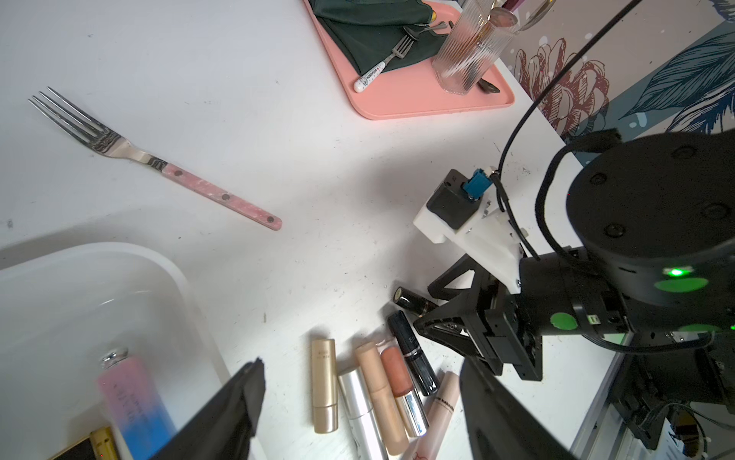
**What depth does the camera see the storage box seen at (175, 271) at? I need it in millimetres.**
165 mm.

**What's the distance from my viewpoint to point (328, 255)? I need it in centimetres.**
27.4 cm.

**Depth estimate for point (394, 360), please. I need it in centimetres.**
24.0 cm.

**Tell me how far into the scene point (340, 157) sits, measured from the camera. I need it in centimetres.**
33.0 cm.

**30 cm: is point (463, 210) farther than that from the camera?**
Nope.

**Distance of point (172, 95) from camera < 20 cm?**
Nope.

